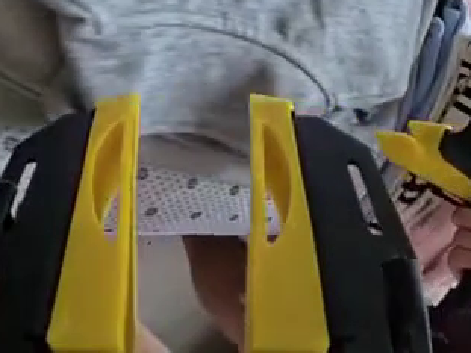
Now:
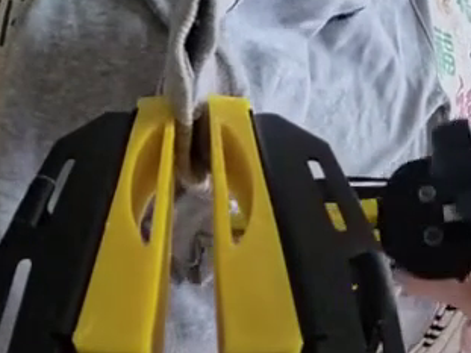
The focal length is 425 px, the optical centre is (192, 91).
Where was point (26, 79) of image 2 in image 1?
out of view
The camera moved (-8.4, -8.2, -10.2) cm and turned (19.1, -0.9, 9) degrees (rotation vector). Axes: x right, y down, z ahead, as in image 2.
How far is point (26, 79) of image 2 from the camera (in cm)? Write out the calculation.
Same point in image 1: out of view, so can't triangulate
Depth ≈ 31.5 cm
